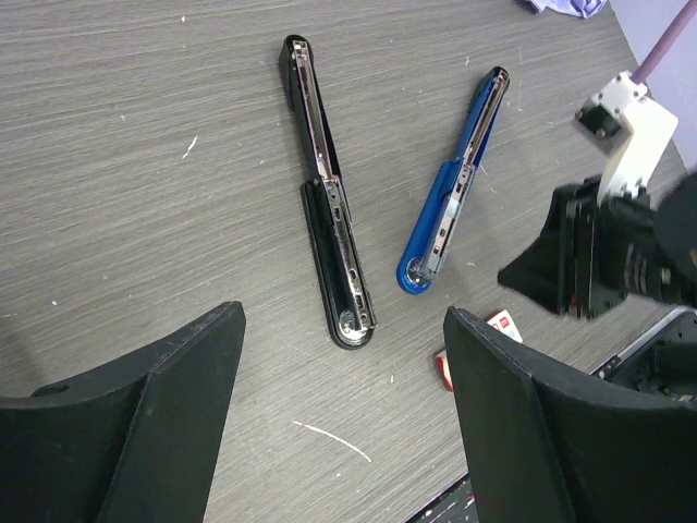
How far into the scene is the surface at x=232, y=88, counting from the camera? Tell me briefly. Looks like 38.8 cm.
Measure the straight-line distance from the surface at x=232, y=88 to the surface at x=99, y=154. Tell me briefly. Around 12.8 cm.
Camera distance of the surface at x=541, y=211? Tell me briefly. It's roughly 50.8 cm from the lens.
Is the surface at x=570, y=429 set back farther from the camera than the surface at x=286, y=80? No
Where along the depth axis is the surface at x=538, y=296, counting from the camera? Tell me briefly. About 35.5 cm.
Check whether the distance from the camera to the surface at x=576, y=351 exceeds 70 cm. No
I want to know how far the surface at x=99, y=154 is from the camera. Tell me briefly. Roughly 33.5 cm from the viewpoint.
How much is the distance from the surface at x=576, y=351 to the surface at x=286, y=80? Tell me briefly. ~43.0 cm
